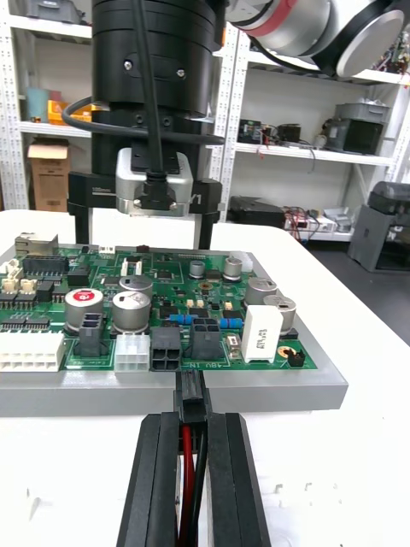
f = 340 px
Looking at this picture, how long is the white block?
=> It measures roughly 2.7cm.
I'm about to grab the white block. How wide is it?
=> 1.7cm wide.
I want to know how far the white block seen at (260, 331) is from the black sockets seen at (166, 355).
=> My estimate is 4.4cm.
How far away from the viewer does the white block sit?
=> About 15.3cm from the camera.
